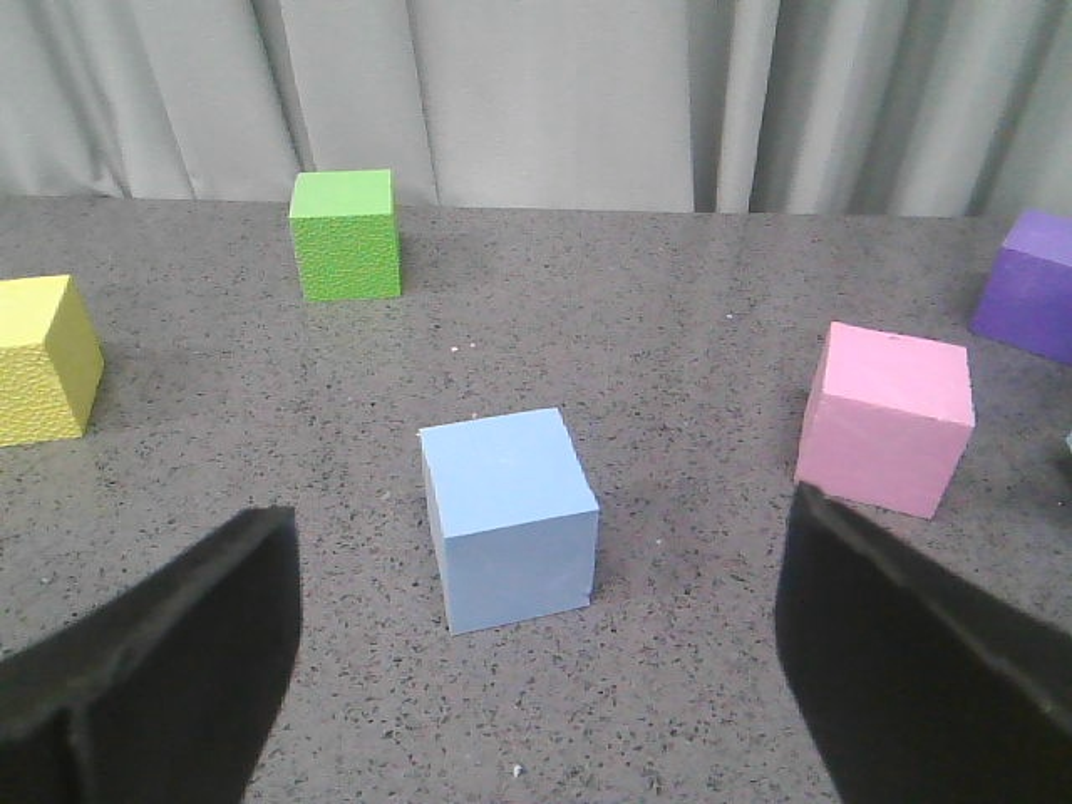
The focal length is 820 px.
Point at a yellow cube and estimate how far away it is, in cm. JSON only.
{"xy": [51, 350], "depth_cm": 39.4}
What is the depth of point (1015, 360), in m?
0.484
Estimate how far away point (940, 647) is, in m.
0.077
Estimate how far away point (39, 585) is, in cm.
34.9
